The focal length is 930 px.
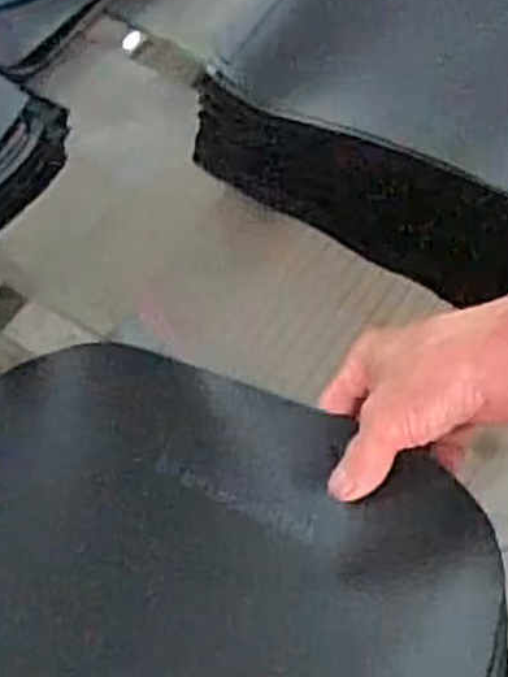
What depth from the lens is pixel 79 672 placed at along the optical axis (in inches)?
18.46

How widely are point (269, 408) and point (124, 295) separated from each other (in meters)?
0.128

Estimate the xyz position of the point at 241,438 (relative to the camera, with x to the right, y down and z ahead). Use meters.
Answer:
(-0.007, 0.054, 0.504)

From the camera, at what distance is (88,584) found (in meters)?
0.489

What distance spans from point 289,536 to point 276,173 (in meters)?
0.215

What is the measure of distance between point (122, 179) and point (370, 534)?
0.295 meters

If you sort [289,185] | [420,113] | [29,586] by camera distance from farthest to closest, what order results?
[420,113]
[289,185]
[29,586]

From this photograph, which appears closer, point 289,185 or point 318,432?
point 318,432

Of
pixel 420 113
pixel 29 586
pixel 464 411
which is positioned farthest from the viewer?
pixel 420 113

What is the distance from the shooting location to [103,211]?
23.78 inches

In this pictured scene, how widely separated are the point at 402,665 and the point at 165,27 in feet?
1.550

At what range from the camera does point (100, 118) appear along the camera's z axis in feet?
2.079

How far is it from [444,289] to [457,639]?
0.692 feet

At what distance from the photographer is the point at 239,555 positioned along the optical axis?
1.576 feet

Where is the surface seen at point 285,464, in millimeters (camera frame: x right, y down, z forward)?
(16, 66, 490)

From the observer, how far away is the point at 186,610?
0.475 m

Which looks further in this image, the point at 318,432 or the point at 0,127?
the point at 0,127

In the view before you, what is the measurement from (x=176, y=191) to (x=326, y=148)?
0.455 ft

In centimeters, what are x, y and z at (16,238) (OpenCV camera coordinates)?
(-15.0, -6.3, 58.6)

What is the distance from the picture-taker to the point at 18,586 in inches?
19.27

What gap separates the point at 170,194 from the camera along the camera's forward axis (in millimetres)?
615

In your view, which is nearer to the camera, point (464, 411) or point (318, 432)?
point (464, 411)

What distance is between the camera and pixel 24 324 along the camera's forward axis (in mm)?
560
